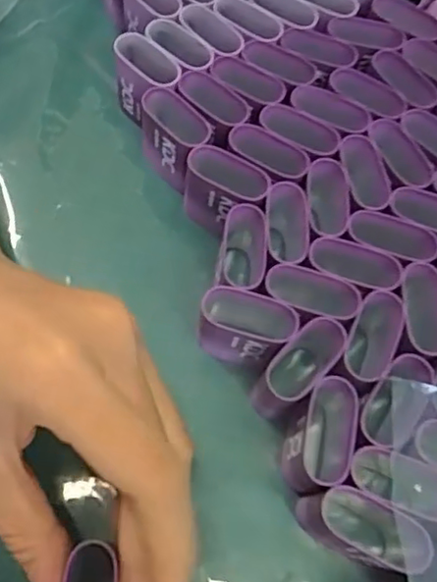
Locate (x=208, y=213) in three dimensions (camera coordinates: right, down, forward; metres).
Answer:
(-0.004, -0.033, 0.265)

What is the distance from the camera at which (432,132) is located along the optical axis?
0.851 feet

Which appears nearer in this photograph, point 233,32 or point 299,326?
point 299,326

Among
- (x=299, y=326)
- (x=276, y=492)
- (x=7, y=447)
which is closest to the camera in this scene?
(x=7, y=447)

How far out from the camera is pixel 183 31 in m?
0.267

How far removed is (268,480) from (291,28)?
0.191 m

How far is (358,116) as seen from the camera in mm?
259

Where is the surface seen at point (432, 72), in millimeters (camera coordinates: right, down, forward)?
(94, -96, 269)

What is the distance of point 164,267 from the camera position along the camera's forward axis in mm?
288

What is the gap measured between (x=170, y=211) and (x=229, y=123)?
0.180 feet

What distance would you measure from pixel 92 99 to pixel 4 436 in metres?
0.178

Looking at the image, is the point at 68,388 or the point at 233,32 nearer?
the point at 68,388

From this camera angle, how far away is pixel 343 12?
277 mm

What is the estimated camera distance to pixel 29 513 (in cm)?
19.7

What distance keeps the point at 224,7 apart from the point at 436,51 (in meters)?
0.097

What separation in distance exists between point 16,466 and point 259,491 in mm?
97

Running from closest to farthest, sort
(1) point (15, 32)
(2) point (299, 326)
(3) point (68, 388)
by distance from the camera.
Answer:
(3) point (68, 388)
(2) point (299, 326)
(1) point (15, 32)

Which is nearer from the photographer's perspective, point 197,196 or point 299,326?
point 299,326

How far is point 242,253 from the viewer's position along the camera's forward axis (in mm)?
277

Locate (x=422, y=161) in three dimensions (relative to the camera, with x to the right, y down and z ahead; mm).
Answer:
(83, -53, 254)

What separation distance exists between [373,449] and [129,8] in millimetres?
217

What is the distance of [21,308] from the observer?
183 mm

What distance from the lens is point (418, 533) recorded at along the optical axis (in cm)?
20.5
